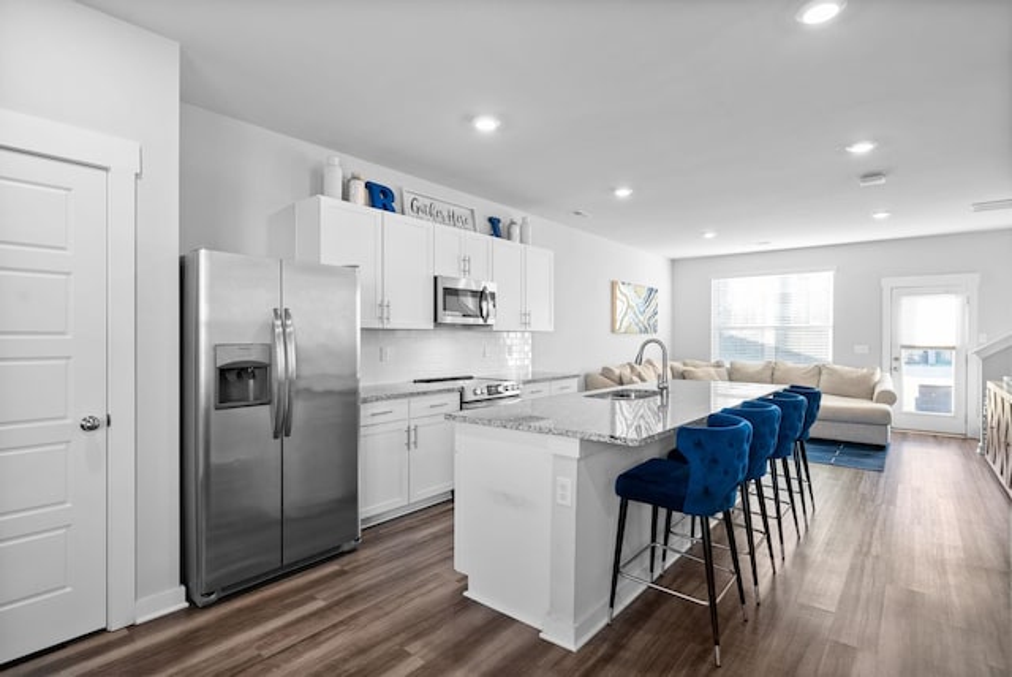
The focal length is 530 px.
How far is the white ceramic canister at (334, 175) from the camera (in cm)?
364.8
